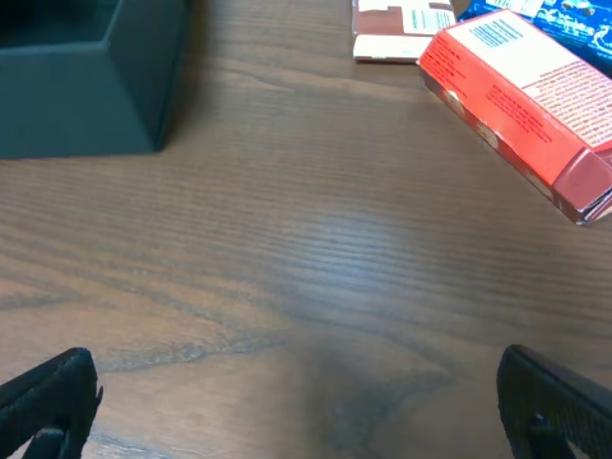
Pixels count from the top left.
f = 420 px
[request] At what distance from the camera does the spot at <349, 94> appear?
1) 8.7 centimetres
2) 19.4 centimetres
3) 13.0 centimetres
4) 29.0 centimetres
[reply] 4
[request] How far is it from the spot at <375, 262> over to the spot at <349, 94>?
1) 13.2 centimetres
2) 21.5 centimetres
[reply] 1
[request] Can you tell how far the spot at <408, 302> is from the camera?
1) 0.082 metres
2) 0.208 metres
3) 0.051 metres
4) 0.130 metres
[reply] 2
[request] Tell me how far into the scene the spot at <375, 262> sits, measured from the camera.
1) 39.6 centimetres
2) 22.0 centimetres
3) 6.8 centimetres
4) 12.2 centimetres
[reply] 2
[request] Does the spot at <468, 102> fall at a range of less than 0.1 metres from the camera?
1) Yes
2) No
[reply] 2
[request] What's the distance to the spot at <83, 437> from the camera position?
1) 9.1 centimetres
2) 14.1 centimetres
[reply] 1
